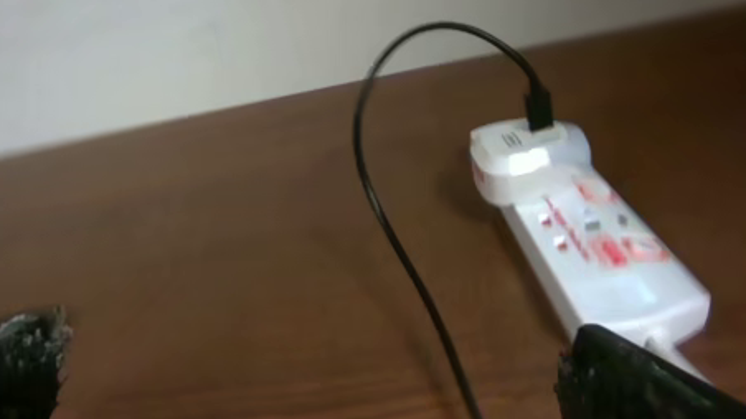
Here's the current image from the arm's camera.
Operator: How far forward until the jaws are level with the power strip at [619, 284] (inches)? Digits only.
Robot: 5.8
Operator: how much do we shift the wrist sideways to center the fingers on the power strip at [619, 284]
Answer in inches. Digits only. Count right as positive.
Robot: 6.0
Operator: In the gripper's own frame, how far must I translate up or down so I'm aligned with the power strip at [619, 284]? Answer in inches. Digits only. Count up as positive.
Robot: -4.1
